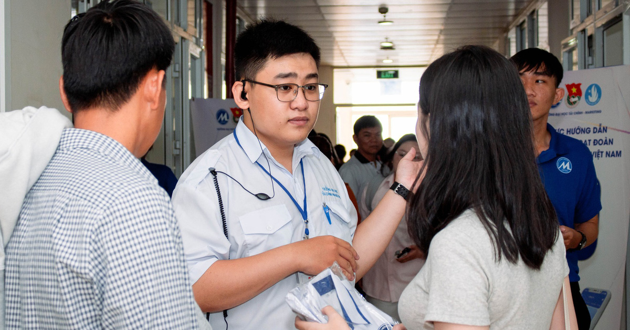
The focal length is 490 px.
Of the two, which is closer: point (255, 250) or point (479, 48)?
point (479, 48)

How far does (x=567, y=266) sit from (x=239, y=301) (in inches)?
33.1

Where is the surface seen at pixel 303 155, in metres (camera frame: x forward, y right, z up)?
(1.71, -0.04, 0.03)

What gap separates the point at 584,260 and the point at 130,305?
3.44 meters

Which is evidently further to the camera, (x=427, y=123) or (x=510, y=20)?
(x=510, y=20)

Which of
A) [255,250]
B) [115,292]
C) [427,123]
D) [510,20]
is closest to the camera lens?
[115,292]

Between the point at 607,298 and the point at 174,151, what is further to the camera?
the point at 174,151

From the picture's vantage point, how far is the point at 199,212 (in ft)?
4.50

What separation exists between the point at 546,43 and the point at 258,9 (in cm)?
441

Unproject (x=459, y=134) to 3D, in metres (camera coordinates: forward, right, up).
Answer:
(1.04, 0.31, 0.06)

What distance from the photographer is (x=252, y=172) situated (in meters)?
1.54

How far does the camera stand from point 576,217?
7.58ft

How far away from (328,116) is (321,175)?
36.9 feet

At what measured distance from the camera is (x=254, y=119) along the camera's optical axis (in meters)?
1.60

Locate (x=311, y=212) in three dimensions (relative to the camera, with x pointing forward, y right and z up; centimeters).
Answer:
(160, -1, -15)

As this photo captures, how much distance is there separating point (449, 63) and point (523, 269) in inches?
18.3

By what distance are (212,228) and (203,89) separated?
16.5 feet

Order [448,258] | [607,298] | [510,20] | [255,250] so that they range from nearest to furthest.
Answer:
[448,258] < [255,250] < [607,298] < [510,20]

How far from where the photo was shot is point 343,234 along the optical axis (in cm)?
164

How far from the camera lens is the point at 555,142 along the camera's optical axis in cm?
231

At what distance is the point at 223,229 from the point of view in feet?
4.59

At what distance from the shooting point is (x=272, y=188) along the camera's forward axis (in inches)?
61.1

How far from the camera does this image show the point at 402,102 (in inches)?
537
